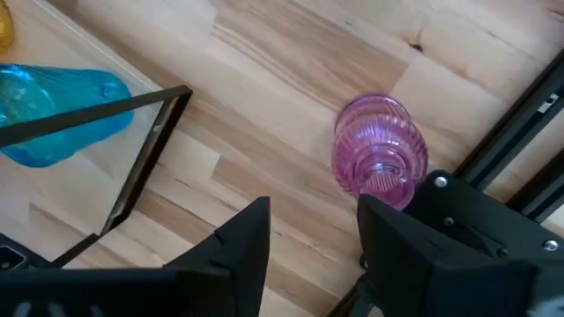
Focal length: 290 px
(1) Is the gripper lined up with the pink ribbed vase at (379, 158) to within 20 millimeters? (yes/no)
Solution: no
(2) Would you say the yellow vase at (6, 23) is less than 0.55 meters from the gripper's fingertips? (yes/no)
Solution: yes
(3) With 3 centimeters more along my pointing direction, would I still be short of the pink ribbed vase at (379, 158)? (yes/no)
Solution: yes
